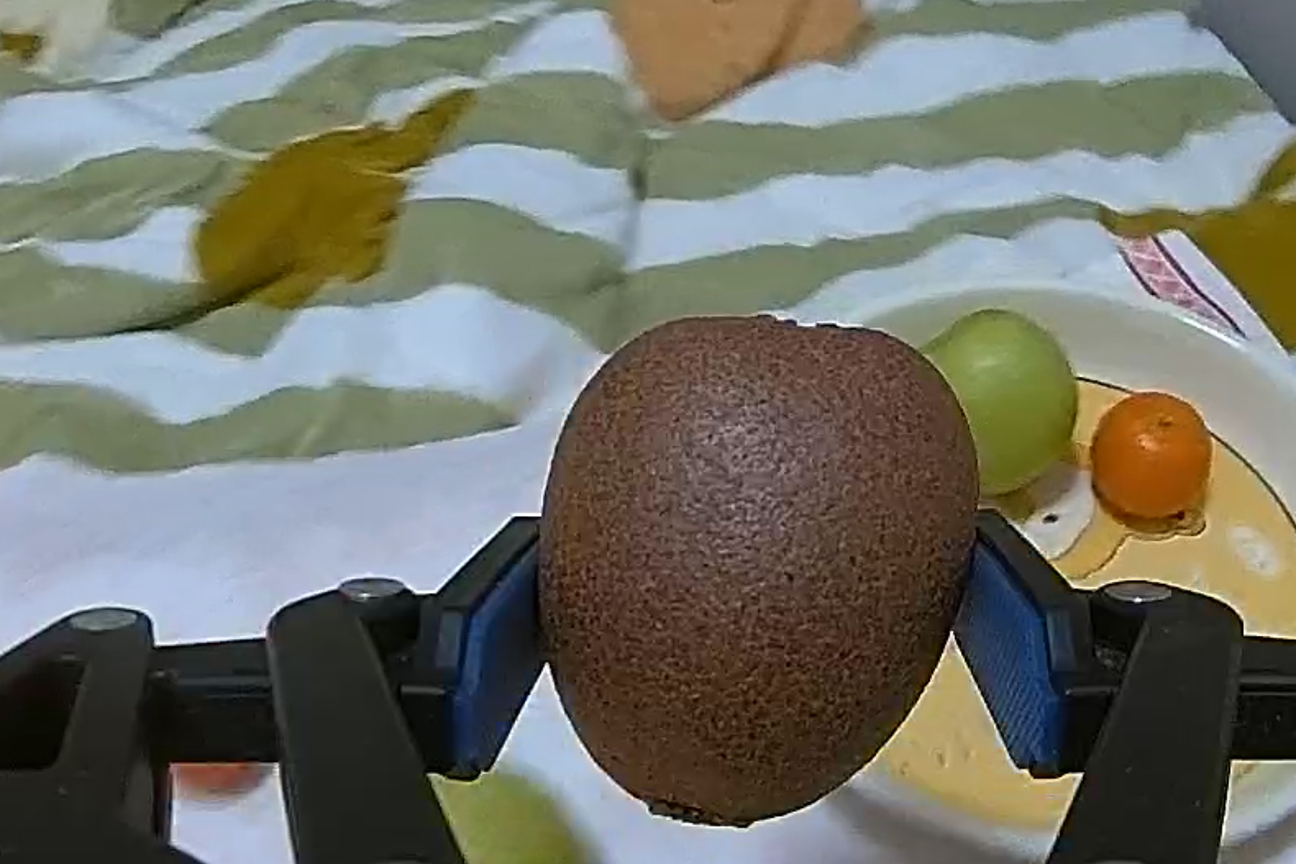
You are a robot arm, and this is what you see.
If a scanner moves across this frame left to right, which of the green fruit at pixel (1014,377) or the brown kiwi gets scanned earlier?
The brown kiwi.
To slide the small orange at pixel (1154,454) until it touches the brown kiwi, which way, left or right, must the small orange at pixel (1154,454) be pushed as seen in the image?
Left.
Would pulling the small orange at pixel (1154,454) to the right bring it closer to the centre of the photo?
No.
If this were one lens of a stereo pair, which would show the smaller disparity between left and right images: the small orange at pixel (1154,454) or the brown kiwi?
The small orange.
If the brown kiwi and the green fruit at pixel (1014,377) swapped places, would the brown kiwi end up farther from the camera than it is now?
Yes.
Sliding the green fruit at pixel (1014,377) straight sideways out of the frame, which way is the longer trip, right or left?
Left.
